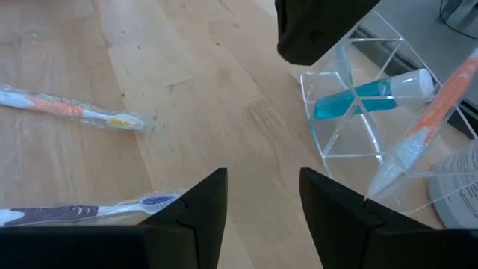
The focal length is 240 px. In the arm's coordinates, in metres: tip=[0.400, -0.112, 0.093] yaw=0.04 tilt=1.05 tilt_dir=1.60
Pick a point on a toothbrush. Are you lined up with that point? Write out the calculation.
Toothbrush: pixel (411, 148)
Going straight down, the gripper lands at: (252, 237)
Gap right in the picture ≈ 0.105 m
Gap up in the picture ≈ 0.041 m
Picture right, in the arm's axes = (cos(yaw), sin(yaw)) = (cos(0.04), sin(0.04)) = (0.999, 0.040)
Picture up, in the arm's axes = (-sin(yaw), cos(yaw)) = (-0.040, 0.999)
Move = gap right × picture right + gap up × picture up = 0.105 × (0.999, 0.040) + 0.041 × (-0.040, 0.999) = (0.103, 0.045) m
Goal = tip + move = (0.400, -0.112) + (0.103, 0.045) = (0.503, -0.067) m
Distance to move = √(0.103² + 0.045²) = 0.112 m
Lined up (within 0.02 m)? 0.112 ≥ 0.02, so no
